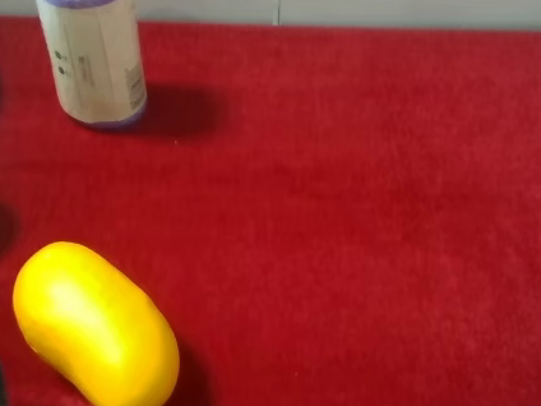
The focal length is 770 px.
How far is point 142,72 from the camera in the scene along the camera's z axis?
0.57 metres

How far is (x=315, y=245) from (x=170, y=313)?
0.342 feet

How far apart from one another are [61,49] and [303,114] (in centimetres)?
18.1

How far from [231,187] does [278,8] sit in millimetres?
229

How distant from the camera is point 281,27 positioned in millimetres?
671

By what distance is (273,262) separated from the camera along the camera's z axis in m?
0.48

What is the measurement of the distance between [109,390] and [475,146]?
1.071ft

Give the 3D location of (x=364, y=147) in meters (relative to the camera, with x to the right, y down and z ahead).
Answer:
(0.069, -0.041, 0.564)

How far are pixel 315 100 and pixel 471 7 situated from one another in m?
0.19

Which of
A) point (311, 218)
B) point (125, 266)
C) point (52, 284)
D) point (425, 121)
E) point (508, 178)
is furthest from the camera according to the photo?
point (425, 121)

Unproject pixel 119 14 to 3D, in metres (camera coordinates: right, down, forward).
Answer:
(-0.100, -0.124, 0.513)

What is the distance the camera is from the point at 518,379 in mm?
429

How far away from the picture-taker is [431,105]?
600 mm

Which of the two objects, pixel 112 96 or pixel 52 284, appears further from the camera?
pixel 112 96

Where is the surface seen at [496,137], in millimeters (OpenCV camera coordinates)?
(169, -49, 575)

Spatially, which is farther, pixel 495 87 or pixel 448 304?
pixel 495 87

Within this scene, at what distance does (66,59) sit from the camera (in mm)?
526

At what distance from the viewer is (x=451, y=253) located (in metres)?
0.49

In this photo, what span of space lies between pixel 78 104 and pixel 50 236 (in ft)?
0.36

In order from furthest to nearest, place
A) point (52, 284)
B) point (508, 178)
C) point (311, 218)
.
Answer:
1. point (508, 178)
2. point (311, 218)
3. point (52, 284)

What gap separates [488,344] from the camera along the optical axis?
445mm

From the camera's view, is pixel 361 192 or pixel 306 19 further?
pixel 306 19

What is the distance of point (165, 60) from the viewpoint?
0.63m
